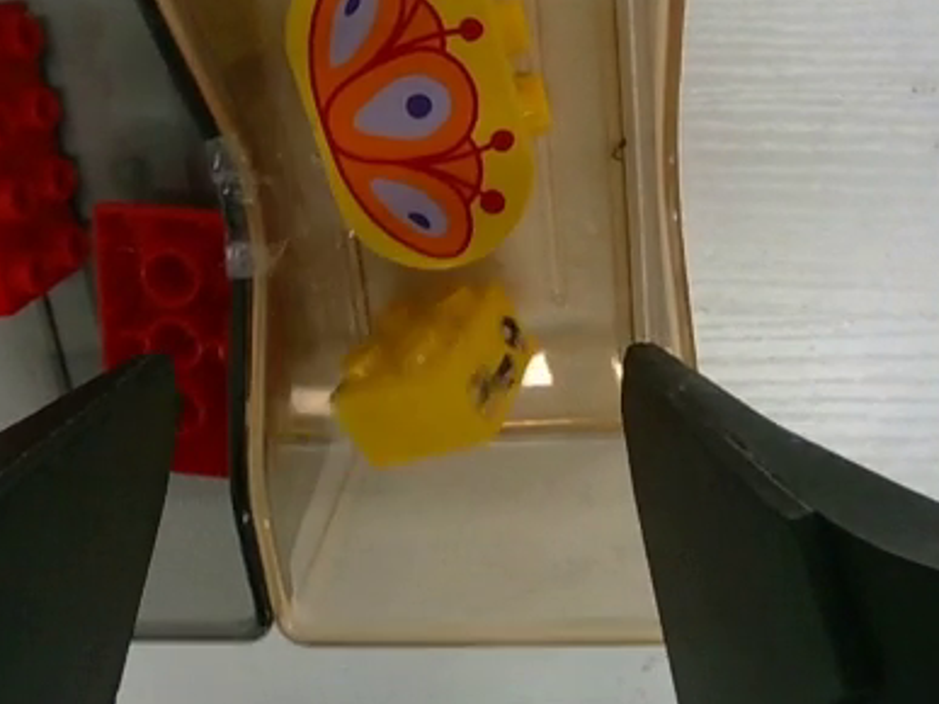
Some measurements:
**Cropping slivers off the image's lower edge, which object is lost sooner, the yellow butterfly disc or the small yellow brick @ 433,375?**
the small yellow brick

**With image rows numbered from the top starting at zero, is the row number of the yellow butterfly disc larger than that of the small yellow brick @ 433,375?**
no

